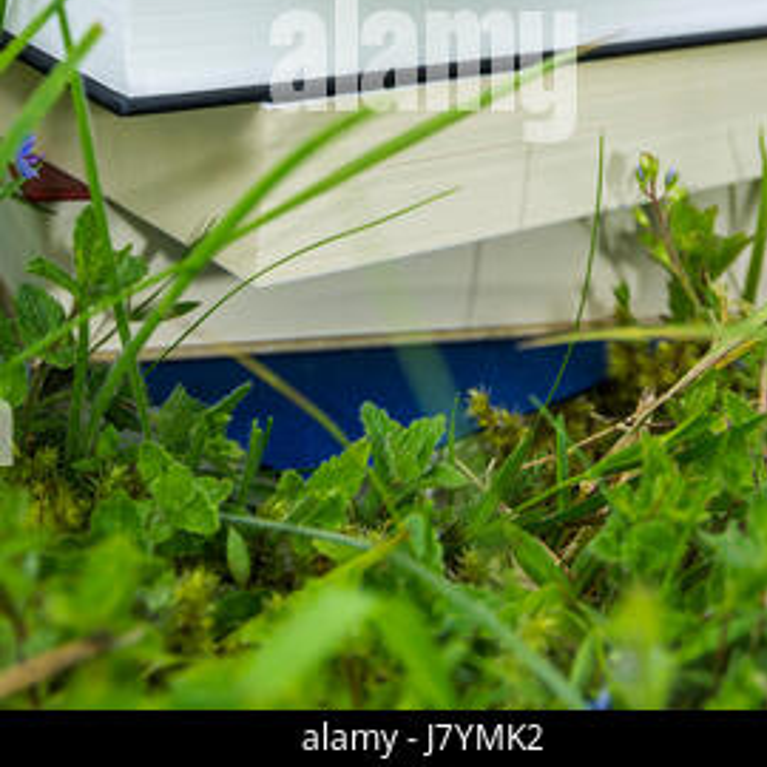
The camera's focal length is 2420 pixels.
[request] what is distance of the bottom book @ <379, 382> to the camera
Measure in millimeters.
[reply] 533
